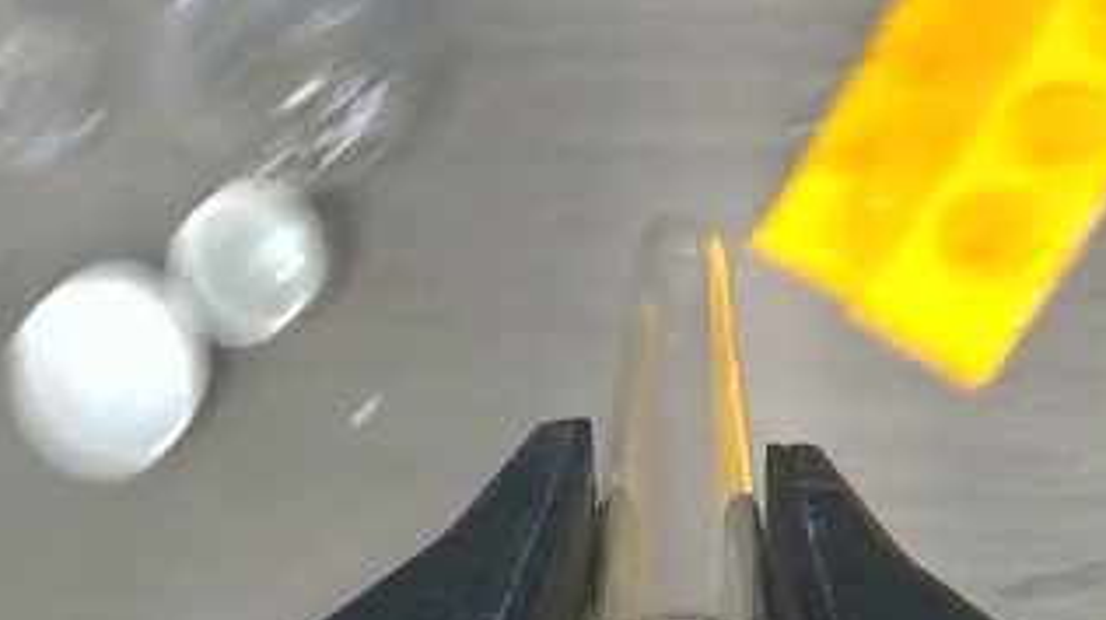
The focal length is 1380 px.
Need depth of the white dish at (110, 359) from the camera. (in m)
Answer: approx. 0.453 m
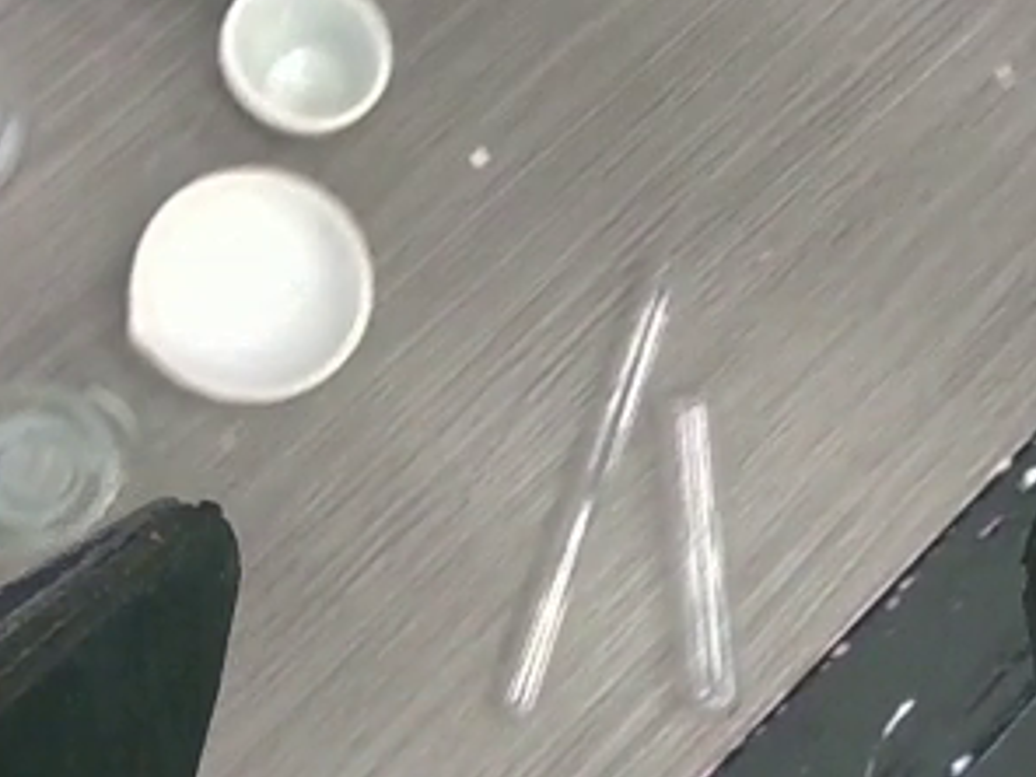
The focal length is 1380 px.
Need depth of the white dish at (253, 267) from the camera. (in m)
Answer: approx. 0.390 m
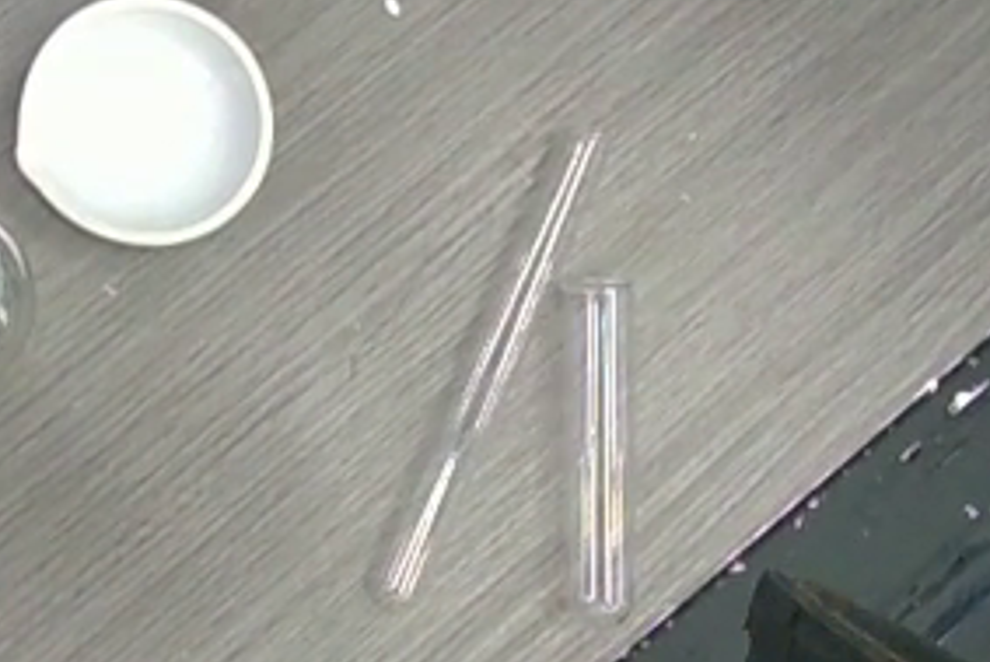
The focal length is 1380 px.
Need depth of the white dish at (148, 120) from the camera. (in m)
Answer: approx. 0.364 m
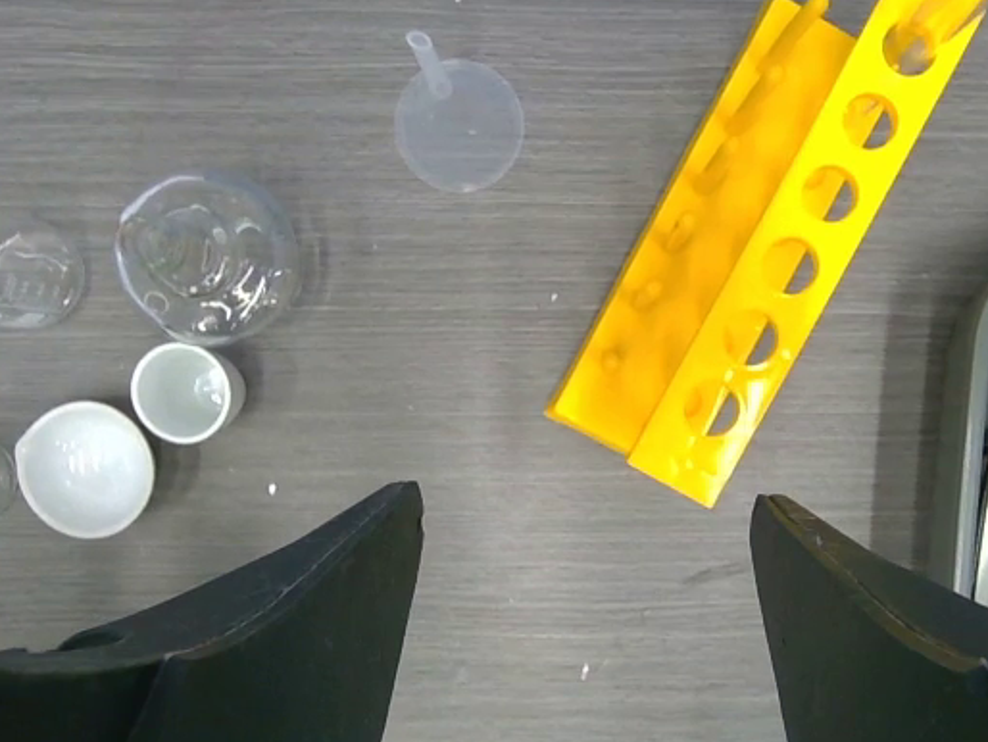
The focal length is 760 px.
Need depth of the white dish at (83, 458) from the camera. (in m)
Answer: approx. 0.361 m
